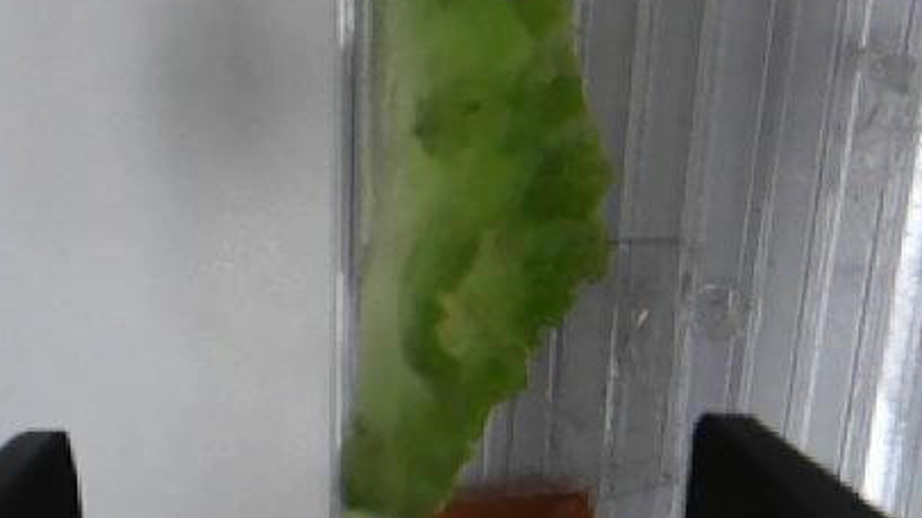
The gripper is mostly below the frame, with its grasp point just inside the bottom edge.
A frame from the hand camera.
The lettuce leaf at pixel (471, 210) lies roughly 3 cm from the fingertips.
